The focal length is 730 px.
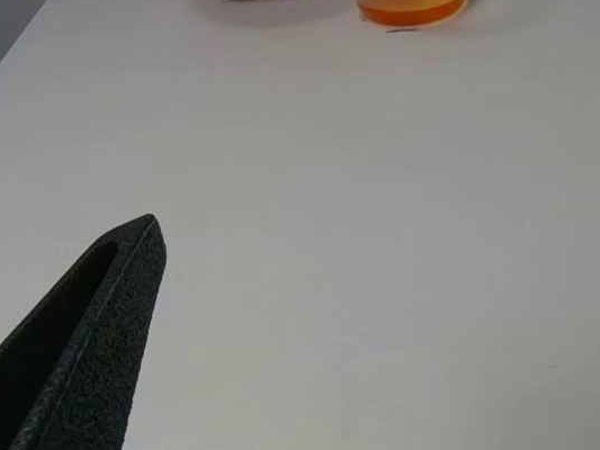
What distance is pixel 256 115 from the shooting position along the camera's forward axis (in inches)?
16.42

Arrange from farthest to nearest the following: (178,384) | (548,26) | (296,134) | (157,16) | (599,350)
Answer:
(157,16), (548,26), (296,134), (178,384), (599,350)

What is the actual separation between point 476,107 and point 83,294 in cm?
31.1

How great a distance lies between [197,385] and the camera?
0.283 m

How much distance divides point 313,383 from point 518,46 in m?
0.251

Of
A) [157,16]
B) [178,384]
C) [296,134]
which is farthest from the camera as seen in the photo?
[157,16]

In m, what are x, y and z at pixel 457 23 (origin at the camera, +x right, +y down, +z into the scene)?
(0.099, -0.126, 0.450)

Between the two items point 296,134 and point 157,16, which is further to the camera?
point 157,16

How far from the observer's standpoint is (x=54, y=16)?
1.852 feet

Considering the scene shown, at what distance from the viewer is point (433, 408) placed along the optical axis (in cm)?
25.0

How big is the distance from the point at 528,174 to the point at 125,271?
263 mm

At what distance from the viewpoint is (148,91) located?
1.513 feet

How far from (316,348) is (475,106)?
17.3cm

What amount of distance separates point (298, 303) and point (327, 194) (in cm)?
6.9

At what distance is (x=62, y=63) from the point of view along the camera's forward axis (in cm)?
50.8

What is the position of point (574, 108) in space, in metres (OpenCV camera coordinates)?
(0.142, -0.060, 0.363)

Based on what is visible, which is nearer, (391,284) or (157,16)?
(391,284)

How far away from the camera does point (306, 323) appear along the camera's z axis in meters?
0.294

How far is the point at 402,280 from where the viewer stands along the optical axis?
11.80 inches

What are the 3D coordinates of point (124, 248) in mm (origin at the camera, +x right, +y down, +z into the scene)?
(-26, 4, 113)

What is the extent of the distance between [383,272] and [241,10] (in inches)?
11.19

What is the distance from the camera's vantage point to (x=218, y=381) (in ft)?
0.922

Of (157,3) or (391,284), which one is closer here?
(391,284)
